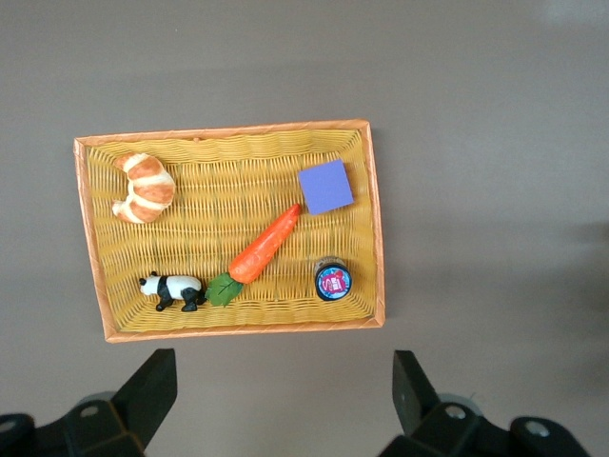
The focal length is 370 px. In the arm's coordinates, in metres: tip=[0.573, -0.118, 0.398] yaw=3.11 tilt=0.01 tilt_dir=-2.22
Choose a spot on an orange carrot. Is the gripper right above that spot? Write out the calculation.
Orange carrot: at (250, 262)
Where the gripper would land: (299, 253)
Gap right in the picture ≈ -0.069 m
Gap up in the picture ≈ -0.008 m
Picture right, in the arm's axes = (cos(yaw), sin(yaw)) = (cos(3.11), sin(3.11)) = (-1.000, 0.032)
Picture up, in the arm's axes = (-sin(yaw), cos(yaw)) = (-0.032, -1.000)
Move = gap right × picture right + gap up × picture up = -0.069 × (-1.000, 0.032) + (-0.008) × (-0.032, -1.000) = (0.069, 0.006) m
New position = tip + move = (0.573, -0.118) + (0.069, 0.006) = (0.642, -0.112) m
Distance to move = √(0.069² + 0.006²) = 0.069 m
Lined up (within 0.02 m)? 0.069 ≥ 0.02, so no
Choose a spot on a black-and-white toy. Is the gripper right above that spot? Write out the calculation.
Black-and-white toy: at (172, 288)
Where the gripper would land: (299, 253)
Gap right in the picture ≈ -0.185 m
Gap up in the picture ≈ -0.045 m
Picture right, in the arm's axes = (cos(yaw), sin(yaw)) = (cos(3.11), sin(3.11)) = (-1.000, 0.032)
Picture up, in the arm's axes = (-sin(yaw), cos(yaw)) = (-0.032, -1.000)
Move = gap right × picture right + gap up × picture up = -0.185 × (-1.000, 0.032) + (-0.045) × (-0.032, -1.000) = (0.186, 0.039) m
New position = tip + move = (0.573, -0.118) + (0.186, 0.039) = (0.759, -0.079) m
Distance to move = √(0.186² + 0.039²) = 0.190 m
Lined up (within 0.02 m)? 0.190 ≥ 0.02, so no
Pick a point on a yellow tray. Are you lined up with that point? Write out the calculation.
Yellow tray: at (235, 173)
Where the gripper would land: (299, 253)
Gap right in the picture ≈ -0.093 m
Gap up in the picture ≈ 0.120 m
Picture right, in the arm's axes = (cos(yaw), sin(yaw)) = (cos(3.11), sin(3.11)) = (-1.000, 0.032)
Picture up, in the arm's axes = (-sin(yaw), cos(yaw)) = (-0.032, -1.000)
Move = gap right × picture right + gap up × picture up = -0.093 × (-1.000, 0.032) + 0.120 × (-0.032, -1.000) = (0.089, -0.123) m
New position = tip + move = (0.573, -0.118) + (0.089, -0.123) = (0.662, -0.241) m
Distance to move = √(0.089² + (-0.123)²) = 0.152 m
Lined up (within 0.02 m)? 0.152 ≥ 0.02, so no
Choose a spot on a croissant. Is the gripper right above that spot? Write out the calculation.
Croissant: at (150, 183)
Where the gripper would land: (299, 253)
Gap right in the picture ≈ -0.199 m
Gap up in the picture ≈ 0.106 m
Picture right, in the arm's axes = (cos(yaw), sin(yaw)) = (cos(3.11), sin(3.11)) = (-1.000, 0.032)
Picture up, in the arm's axes = (-sin(yaw), cos(yaw)) = (-0.032, -1.000)
Move = gap right × picture right + gap up × picture up = -0.199 × (-1.000, 0.032) + 0.106 × (-0.032, -1.000) = (0.196, -0.112) m
New position = tip + move = (0.573, -0.118) + (0.196, -0.112) = (0.769, -0.230) m
Distance to move = √(0.196² + (-0.112)²) = 0.226 m
Lined up (within 0.02 m)? 0.226 ≥ 0.02, so no
